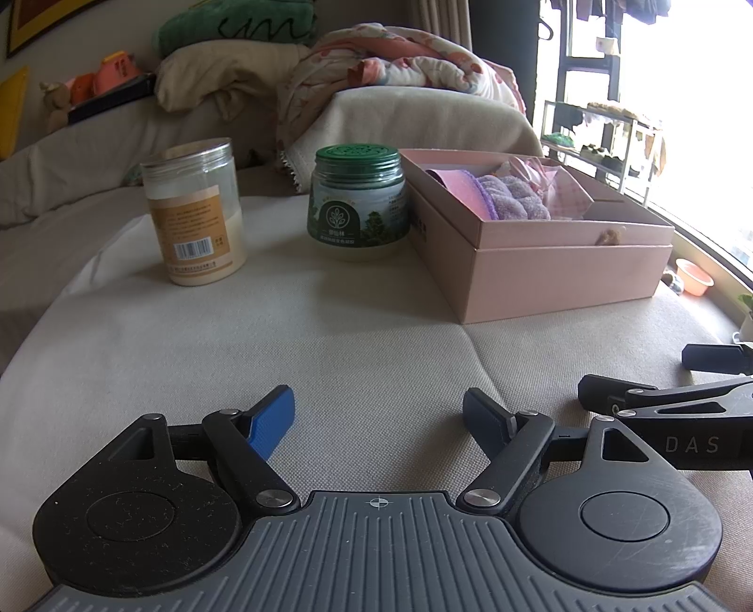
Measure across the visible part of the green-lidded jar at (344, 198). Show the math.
Real span ~ 7.5 cm
Edges: (308, 198), (407, 198)
Apparent span = 407 - 308 = 99 px
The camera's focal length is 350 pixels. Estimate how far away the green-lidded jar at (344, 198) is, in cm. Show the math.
Distance from the camera = focal length * real span / apparent span = 350 * 7.5 / 99 = 26.5 cm
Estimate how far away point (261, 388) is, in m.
0.170
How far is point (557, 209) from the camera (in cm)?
27.1
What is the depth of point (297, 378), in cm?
17.6
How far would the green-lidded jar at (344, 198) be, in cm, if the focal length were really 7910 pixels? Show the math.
Distance from the camera = focal length * real span / apparent span = 7910 * 7.5 / 99 = 599.2 cm
